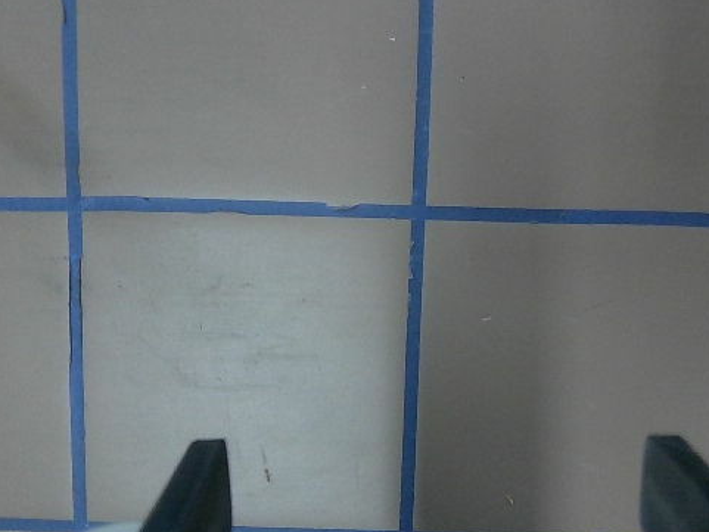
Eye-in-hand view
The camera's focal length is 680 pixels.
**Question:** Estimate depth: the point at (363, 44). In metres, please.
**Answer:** 0.472

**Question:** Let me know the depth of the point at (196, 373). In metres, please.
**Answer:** 0.485

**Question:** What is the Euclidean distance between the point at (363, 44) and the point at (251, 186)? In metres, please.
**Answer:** 0.124

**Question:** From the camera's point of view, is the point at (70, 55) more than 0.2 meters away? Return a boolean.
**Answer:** true

